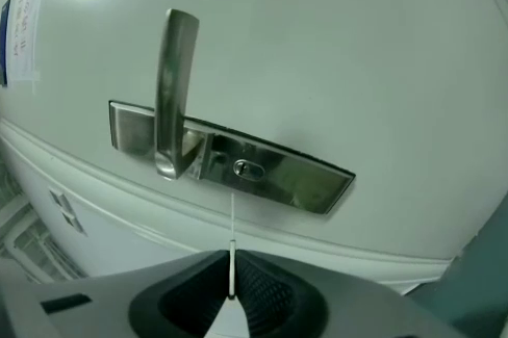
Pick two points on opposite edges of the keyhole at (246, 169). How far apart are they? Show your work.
Actual size ≈ 3.7 cm
Endpoints: (233, 164), (263, 176)
Apparent size = √((263 − 233)² + (176 − 164)²) = 32 px
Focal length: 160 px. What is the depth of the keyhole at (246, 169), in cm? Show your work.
Depth = focal length × actual size ÷ apparent size = 160 × 3.7 ÷ 32 = 18.5 cm
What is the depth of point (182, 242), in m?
0.256
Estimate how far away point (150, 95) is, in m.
0.156
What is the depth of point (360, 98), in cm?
12.1
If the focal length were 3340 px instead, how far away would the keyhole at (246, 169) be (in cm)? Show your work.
Depth = focal length × actual size ÷ apparent size = 3340 × 3.7 ÷ 32 = 386.2 cm
